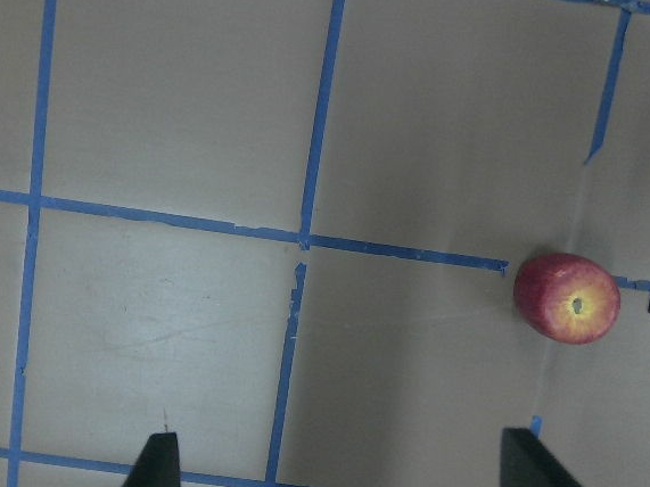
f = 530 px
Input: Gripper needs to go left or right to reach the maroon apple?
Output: It's right for the maroon apple.
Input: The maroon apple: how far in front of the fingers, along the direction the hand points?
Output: About 258 mm.
